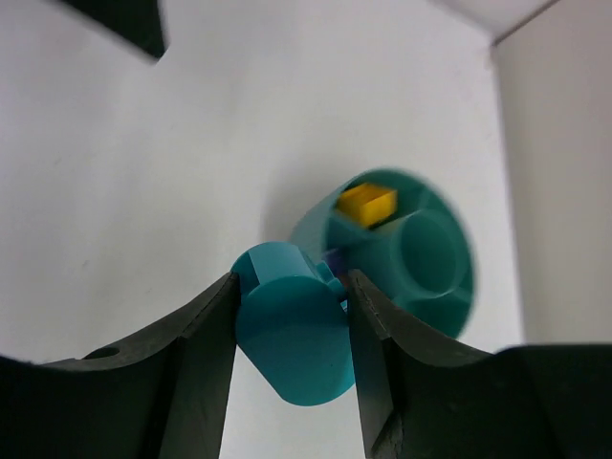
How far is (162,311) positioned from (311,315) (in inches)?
7.77

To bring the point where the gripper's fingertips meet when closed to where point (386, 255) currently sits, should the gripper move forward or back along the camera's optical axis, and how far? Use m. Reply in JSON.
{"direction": "forward", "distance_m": 0.109}

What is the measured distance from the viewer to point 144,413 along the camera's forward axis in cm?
6.0

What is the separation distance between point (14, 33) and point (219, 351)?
33.3 cm

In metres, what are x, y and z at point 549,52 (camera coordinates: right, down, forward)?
(0.349, -0.261, 0.540)

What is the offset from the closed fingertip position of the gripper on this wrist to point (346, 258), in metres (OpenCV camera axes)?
(0.036, 0.002, 0.151)

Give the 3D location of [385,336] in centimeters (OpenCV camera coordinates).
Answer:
(1.7, 2.3, 8.4)

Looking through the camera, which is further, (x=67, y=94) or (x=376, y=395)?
(x=67, y=94)

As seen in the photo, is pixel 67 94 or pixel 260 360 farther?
pixel 67 94

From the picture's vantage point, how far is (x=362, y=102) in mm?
444

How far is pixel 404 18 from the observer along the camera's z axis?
1.718 ft

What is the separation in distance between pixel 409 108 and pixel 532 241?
24.6cm

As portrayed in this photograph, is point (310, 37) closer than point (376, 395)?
No

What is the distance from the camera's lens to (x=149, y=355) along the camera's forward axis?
0.072 meters

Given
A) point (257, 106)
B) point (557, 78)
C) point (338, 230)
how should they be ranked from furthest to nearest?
1. point (557, 78)
2. point (257, 106)
3. point (338, 230)

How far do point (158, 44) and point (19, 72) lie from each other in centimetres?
17.3

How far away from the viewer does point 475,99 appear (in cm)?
55.2

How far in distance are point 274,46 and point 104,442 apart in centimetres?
42.1

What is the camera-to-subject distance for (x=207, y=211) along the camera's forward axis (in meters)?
0.328

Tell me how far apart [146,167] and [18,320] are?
0.142 m

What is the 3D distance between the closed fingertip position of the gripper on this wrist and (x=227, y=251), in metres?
0.189

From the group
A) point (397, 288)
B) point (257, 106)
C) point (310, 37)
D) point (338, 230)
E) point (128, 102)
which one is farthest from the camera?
point (310, 37)

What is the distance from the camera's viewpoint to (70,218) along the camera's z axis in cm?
27.8

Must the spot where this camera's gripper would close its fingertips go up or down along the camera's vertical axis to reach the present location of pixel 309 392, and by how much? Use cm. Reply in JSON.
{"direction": "down", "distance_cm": 4.2}

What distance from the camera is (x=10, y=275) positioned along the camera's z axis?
253mm

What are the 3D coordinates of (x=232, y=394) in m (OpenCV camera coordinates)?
(-0.060, 0.129, 0.299)

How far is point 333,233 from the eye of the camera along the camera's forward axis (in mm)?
294
